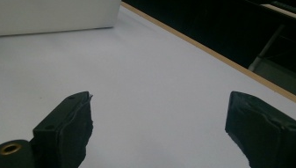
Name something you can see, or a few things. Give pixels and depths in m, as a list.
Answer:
- bin (39, 7): 0.300 m

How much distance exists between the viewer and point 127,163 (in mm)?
180

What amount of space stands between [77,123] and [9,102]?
0.555 feet

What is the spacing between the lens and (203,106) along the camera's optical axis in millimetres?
291

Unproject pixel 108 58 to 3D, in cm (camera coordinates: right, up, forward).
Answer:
(-6.8, 4.3, 32.6)

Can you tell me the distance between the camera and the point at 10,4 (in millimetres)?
270

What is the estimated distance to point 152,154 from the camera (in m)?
0.20

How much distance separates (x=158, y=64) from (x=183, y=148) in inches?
7.13

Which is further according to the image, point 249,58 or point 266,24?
point 249,58

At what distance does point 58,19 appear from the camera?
335 mm

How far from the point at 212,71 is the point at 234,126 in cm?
32.4

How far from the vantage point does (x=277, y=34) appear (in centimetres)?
145.0

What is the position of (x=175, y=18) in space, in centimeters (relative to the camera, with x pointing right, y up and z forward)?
(22.6, 53.2, 157.1)

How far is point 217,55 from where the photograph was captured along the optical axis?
53.8 centimetres

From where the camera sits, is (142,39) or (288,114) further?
(142,39)

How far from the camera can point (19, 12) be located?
0.28 metres

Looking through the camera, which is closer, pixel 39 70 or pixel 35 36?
pixel 39 70

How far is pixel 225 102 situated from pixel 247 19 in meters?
1.65
